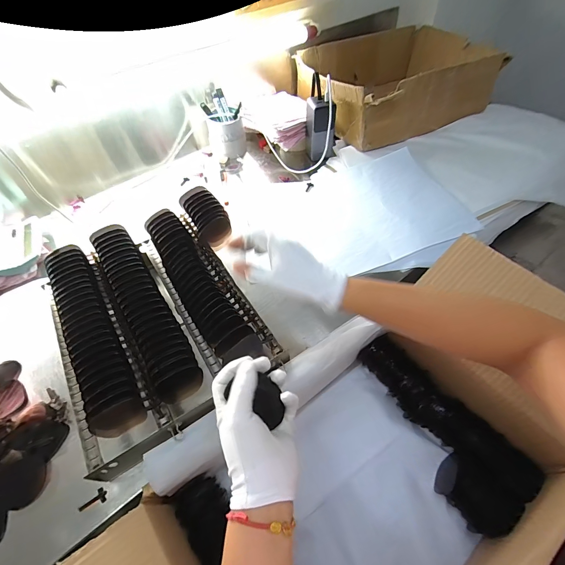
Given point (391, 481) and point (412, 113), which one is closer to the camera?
point (391, 481)

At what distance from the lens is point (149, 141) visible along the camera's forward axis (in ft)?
2.43

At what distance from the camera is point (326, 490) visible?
0.43 metres

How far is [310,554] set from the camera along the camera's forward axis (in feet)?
1.29

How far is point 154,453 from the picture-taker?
0.36 metres

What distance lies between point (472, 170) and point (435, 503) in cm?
68.7

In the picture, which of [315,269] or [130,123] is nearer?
[315,269]

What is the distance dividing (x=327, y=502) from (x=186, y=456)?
20.4 centimetres

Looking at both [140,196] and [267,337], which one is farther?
[140,196]

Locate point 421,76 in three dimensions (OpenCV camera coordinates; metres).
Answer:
(0.301, -0.447, 0.678)

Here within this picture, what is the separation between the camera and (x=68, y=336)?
378mm

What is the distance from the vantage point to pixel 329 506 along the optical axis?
0.42 m

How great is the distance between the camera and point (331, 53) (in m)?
0.86

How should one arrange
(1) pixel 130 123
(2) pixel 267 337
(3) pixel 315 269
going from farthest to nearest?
(1) pixel 130 123, (2) pixel 267 337, (3) pixel 315 269

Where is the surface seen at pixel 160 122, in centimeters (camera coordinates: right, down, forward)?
(-27.7, -36.5, 71.3)

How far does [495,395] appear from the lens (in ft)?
1.33

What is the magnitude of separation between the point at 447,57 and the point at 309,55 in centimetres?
40.8

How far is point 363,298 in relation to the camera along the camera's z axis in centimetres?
34.0

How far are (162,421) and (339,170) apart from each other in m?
0.61

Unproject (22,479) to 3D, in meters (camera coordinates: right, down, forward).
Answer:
(-0.314, 0.239, 0.379)

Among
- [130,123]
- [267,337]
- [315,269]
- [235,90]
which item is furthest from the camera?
[235,90]

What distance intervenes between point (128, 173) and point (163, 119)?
0.16 meters

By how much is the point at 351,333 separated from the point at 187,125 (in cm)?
68.0
